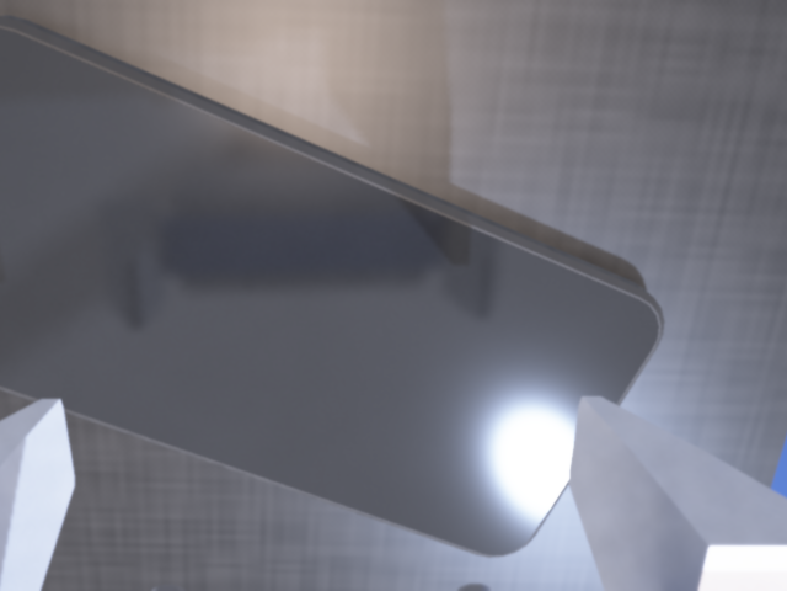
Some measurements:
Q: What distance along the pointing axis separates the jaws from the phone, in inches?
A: ~1.4 in.
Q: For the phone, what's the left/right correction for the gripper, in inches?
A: Left by 0.6 in.
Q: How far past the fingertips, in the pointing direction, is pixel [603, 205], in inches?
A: ~1.9 in.
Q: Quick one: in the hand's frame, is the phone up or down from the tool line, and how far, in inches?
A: Up by 0.5 in.
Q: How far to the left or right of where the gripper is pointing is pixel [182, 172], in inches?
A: Left by 1.1 in.
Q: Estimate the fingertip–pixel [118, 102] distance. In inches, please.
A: ~3.0 in.
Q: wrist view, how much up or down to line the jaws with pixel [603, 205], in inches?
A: Up by 1.1 in.
